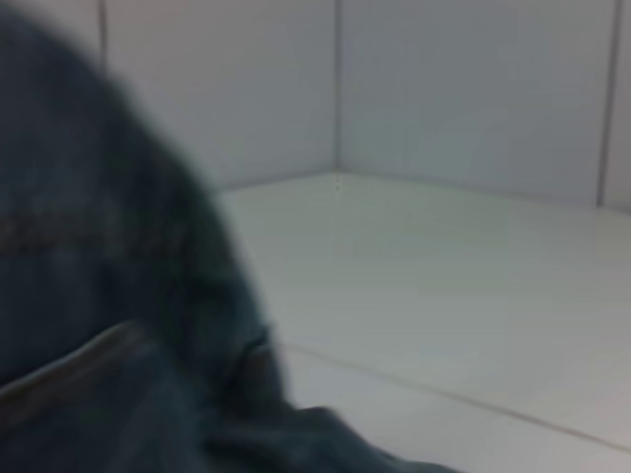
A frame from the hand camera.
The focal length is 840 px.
camera range to pixel (x=583, y=389) = 472 millimetres
pixel (x=491, y=174) distance to camera = 1049 millimetres
nearest pick (pixel (x=291, y=86), pixel (x=260, y=219)) = pixel (x=260, y=219)
pixel (x=336, y=286) range from camera = 673 millimetres
measured depth of pixel (x=505, y=269) = 736 millimetres
depth at pixel (x=630, y=150) = 937 millimetres
